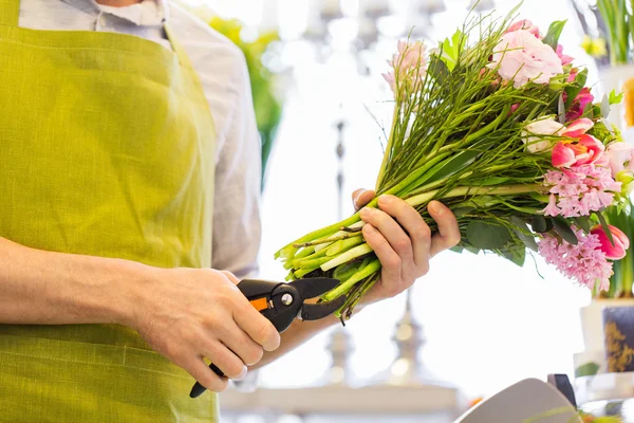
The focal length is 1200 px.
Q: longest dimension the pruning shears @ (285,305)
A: 0.19 metres.
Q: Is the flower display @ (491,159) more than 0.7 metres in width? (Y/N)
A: N.
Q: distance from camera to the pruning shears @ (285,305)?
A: 1.21 metres.
